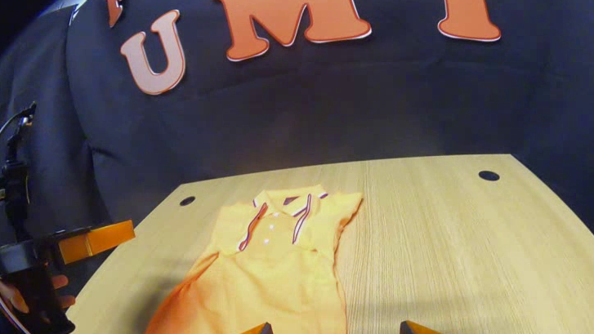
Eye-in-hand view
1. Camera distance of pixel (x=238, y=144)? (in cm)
around 75.2 cm
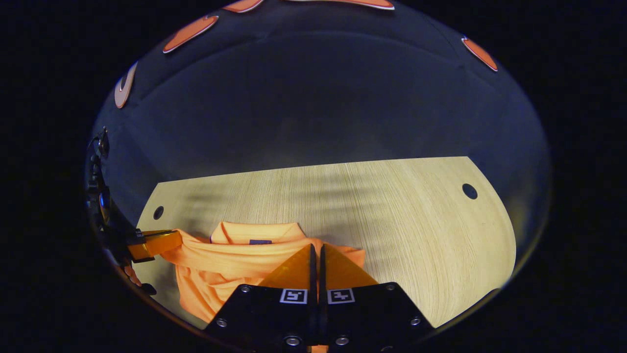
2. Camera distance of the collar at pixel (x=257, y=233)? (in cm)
around 22.4 cm
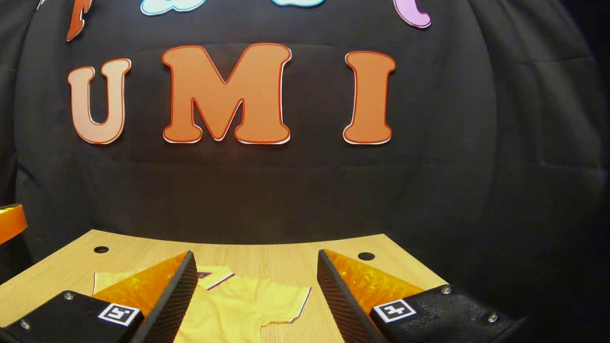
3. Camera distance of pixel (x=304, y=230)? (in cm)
around 73.2 cm
